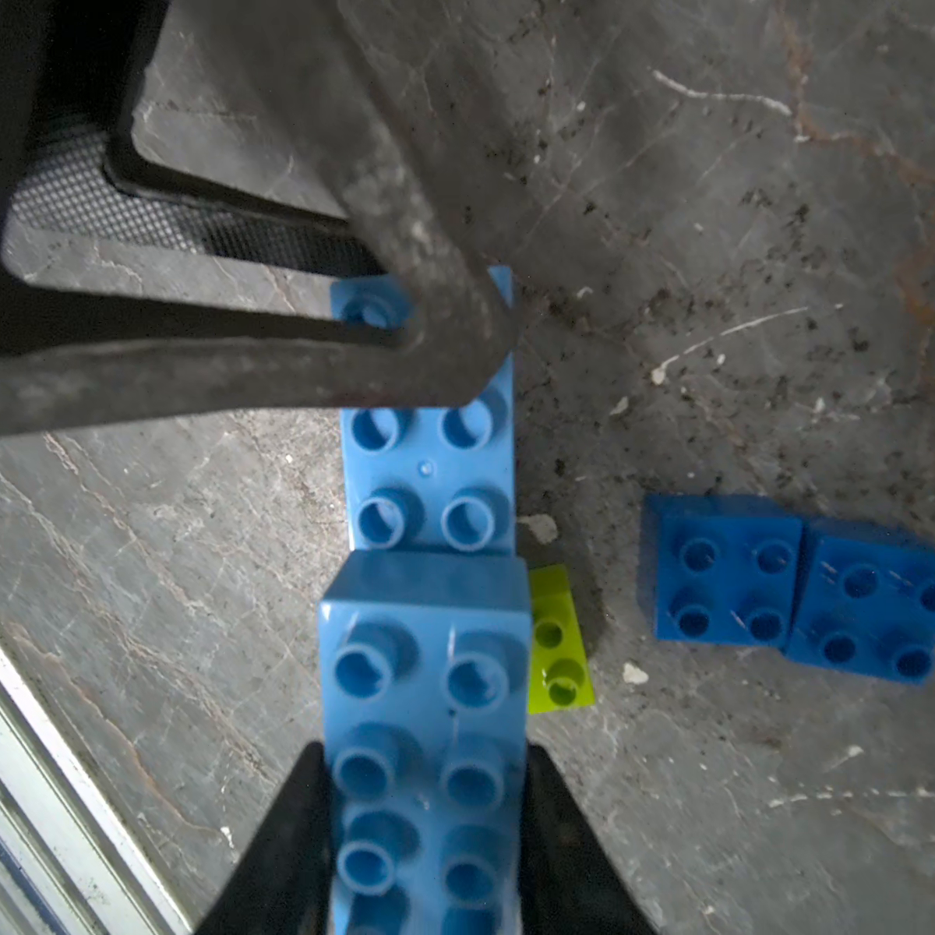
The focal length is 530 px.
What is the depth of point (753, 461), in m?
0.140
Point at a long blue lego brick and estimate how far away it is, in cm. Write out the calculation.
Pixel: (426, 618)
Endpoints: (326, 742), (525, 742)
Apparent size = 525 - 326 = 199 px
Actual size ≈ 3.1 cm
Depth = focal length * actual size / apparent size = 530 * 3.1 / 199 = 8.3 cm
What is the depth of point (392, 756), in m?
0.080
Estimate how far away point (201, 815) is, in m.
0.199
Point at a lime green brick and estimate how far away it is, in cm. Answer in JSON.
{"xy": [562, 689], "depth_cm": 14.2}
